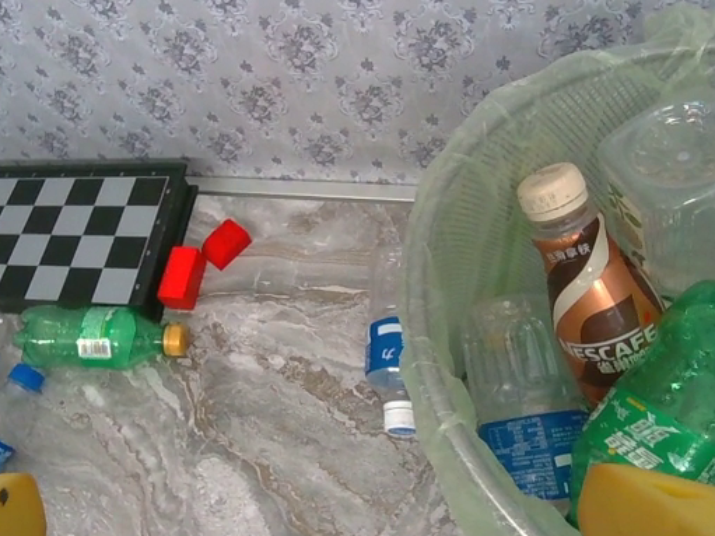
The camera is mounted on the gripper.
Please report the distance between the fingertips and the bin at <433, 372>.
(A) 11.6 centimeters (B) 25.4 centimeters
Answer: A
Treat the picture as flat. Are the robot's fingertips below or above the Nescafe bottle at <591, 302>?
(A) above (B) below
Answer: B
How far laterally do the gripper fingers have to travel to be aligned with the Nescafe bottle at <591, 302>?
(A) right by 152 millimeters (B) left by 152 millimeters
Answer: A
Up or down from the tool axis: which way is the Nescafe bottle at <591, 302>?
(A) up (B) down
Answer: B
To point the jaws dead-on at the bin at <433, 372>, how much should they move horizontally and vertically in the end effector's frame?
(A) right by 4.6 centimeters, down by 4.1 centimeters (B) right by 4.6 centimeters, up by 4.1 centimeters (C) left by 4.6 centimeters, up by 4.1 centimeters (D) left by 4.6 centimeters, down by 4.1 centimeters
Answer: A
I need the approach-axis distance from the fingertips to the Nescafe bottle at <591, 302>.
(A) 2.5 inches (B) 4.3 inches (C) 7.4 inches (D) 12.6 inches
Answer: C
